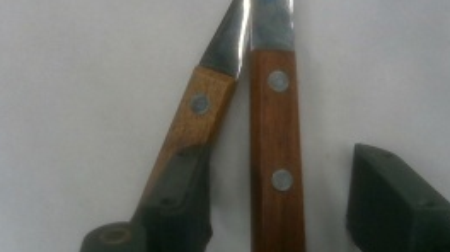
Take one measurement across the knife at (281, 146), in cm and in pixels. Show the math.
Physical size ≈ 1.3 cm
Endpoints: (251, 146), (299, 146)
Apparent size = 299 − 251 = 48 px
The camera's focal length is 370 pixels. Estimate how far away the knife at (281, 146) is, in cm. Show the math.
Depth = focal length × physical size / apparent size = 370 × 1.3 / 48 = 10.0 cm
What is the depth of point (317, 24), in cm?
11.5
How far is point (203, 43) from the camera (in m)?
0.120
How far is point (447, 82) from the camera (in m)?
0.109
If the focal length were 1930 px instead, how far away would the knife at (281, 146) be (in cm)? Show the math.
Depth = focal length × physical size / apparent size = 1930 × 1.3 / 48 = 52.3 cm
